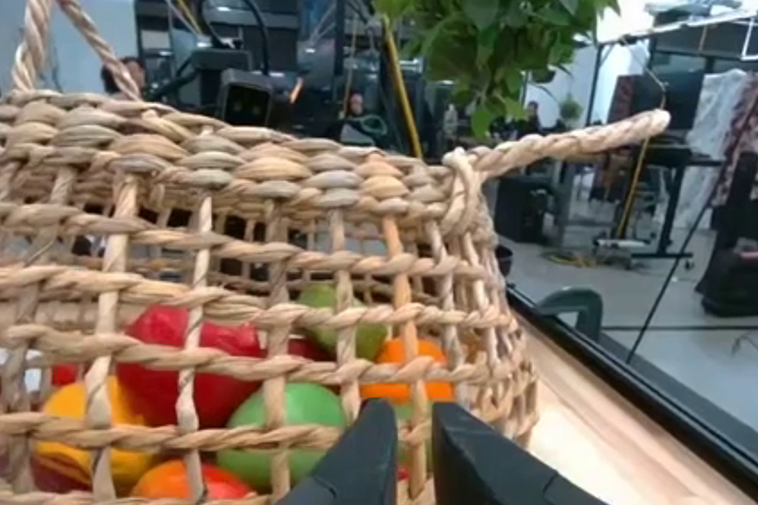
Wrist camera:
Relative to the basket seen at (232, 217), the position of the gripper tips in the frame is lower.
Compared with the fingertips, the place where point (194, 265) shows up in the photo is higher.
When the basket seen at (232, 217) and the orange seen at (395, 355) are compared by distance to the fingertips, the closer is the orange.
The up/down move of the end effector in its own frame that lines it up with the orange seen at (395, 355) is 2.8cm down.
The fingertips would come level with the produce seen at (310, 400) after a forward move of 7.7cm.
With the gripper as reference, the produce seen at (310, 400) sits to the left.
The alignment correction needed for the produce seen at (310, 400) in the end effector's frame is 2.9cm to the left and 3.7cm down.
